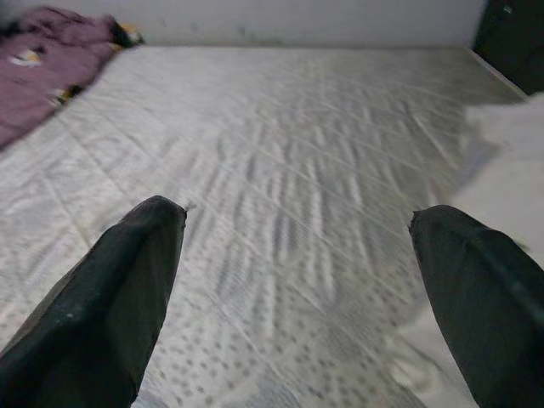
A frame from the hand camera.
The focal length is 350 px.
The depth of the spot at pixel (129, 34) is 127.9 cm.
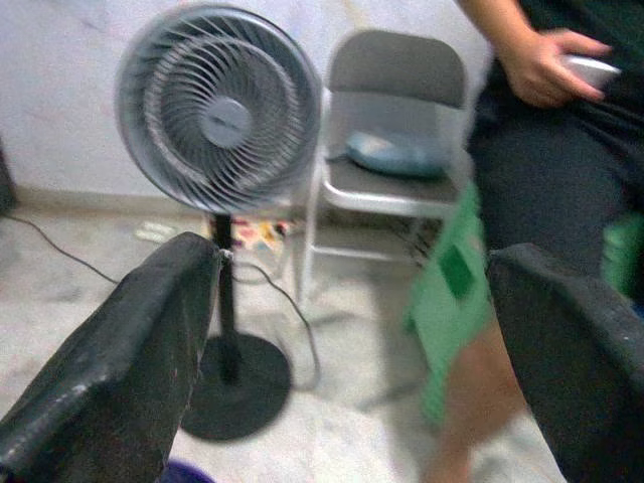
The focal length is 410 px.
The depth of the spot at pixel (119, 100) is 46.9 cm.
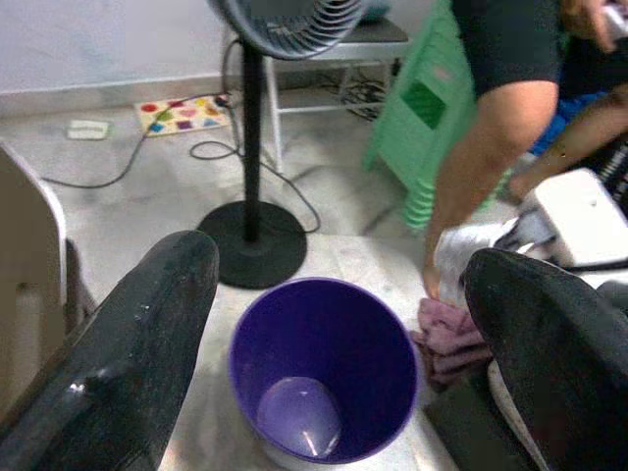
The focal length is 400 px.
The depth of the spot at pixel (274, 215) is 105.6 cm.
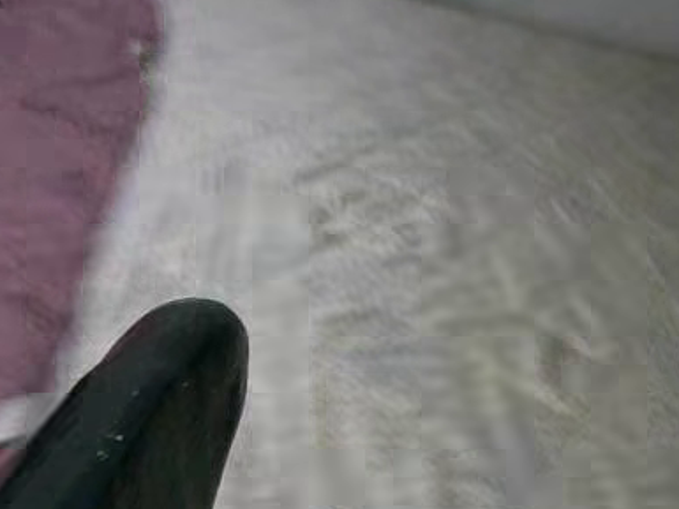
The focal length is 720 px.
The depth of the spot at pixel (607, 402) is 56.7 cm.
